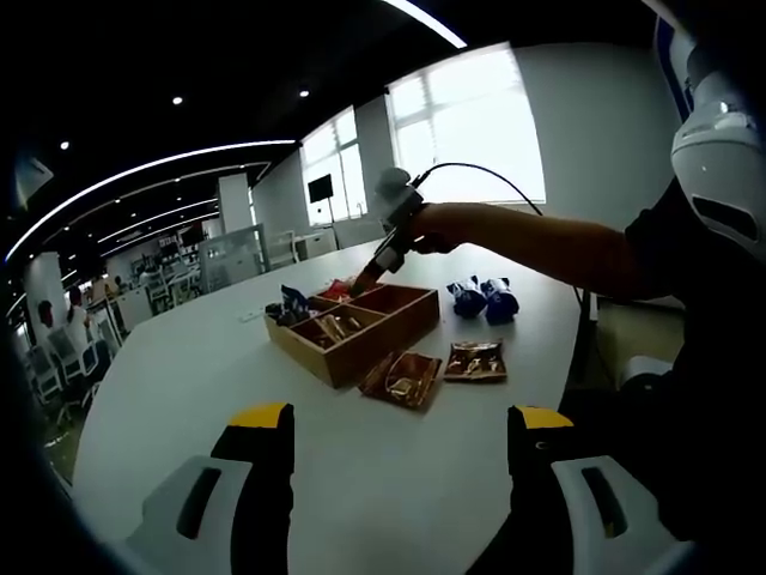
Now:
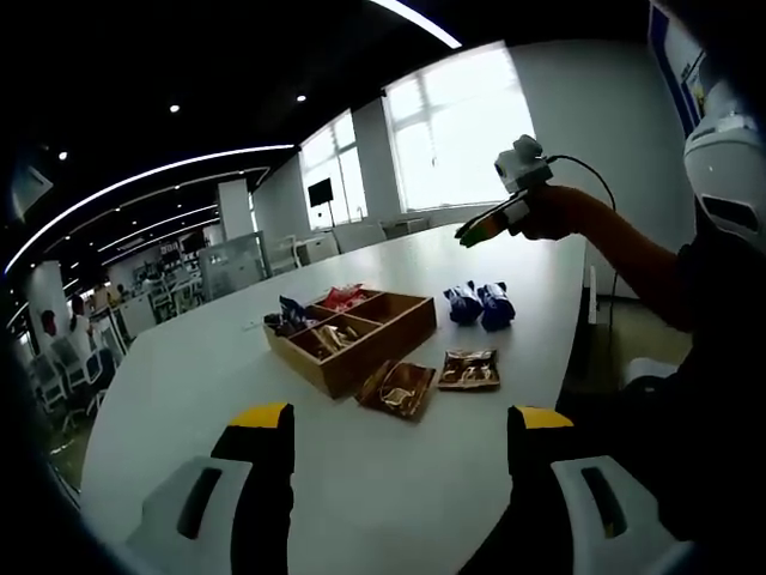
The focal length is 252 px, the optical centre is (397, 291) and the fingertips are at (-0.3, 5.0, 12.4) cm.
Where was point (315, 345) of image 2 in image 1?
[318, 335]
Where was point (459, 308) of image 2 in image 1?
[463, 301]
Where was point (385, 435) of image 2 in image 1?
[390, 426]
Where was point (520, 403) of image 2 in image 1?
[521, 401]
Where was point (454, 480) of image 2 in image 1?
[462, 473]
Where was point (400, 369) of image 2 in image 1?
[406, 359]
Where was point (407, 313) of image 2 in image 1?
[411, 304]
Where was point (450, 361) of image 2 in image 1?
[456, 352]
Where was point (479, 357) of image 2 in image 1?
[484, 349]
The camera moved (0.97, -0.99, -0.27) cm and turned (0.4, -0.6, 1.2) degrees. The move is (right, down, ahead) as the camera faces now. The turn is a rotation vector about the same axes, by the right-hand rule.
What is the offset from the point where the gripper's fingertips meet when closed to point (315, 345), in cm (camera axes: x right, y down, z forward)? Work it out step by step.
In image 1: (318, 335)
Lens distortion: small
With the camera's turn undone = (318, 335) rotated by (-0.4, 0.6, -1.2) degrees = (322, 338)
Disparity in x = 322 − 315 = 7 px, too small to triangulate
Depth ≈ 34.0 cm
Right of the camera ≈ -11.7 cm
Down from the camera ≈ 7.6 cm
Offset = (right, down, depth) − fingertips = (-11.7, 7.6, 34.0) − (-0.3, 5.0, 12.4) = (-11.4, 2.6, 21.6) cm
Would the fingertips close on that exact spot? no
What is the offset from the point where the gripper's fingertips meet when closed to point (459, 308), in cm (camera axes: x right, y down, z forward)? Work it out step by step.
In image 1: (463, 301)
Lens distortion: small
With the camera's turn undone = (463, 301) rotated by (-0.4, 0.6, -1.2) degrees = (466, 301)
Disparity in x = 466 − 459 = 7 px, too small to triangulate
Depth ≈ 36.8 cm
Right of the camera = (x − centre x) × depth / focal length = (459 − 397) × 36.8 / 252 = 9.1 cm
Down from the camera = (y − centre y) × depth / focal length = (308 − 291) × 36.8 / 252 = 2.5 cm
Offset = (right, down, depth) − fingertips = (9.1, 2.5, 36.8) − (-0.3, 5.0, 12.4) = (9.4, -2.5, 24.4) cm
Would the fingertips close on that exact spot? no
